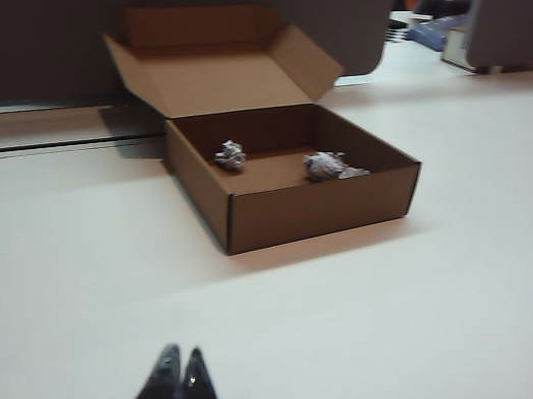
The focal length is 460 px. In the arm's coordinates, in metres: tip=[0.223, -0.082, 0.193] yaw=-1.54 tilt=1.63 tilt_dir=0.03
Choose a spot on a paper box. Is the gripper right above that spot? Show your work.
Paper box: pixel (321, 211)
Spot straight below the gripper: below the picture
Error right in the picture ~ 0.095 m
Error up in the picture ~ 0.306 m
Picture right, in the arm's axes = (cos(yaw), sin(yaw)) = (cos(-1.54), sin(-1.54)) = (0.031, -1.000)
Picture up, in the arm's axes = (-sin(yaw), cos(yaw)) = (1.000, 0.031)
Move = error right * picture right + error up * picture up = 0.095 * (0.031, -1.000) + 0.306 * (1.000, 0.031) = (0.309, -0.086) m
Target = tip + move = (0.223, -0.082) + (0.309, -0.086) = (0.532, -0.168) m
Distance to move = sqrt(0.309**2 + (-0.086)**2) = 0.321 m
Lined up (within 0.02 m)? 0.321 >= 0.02, so no
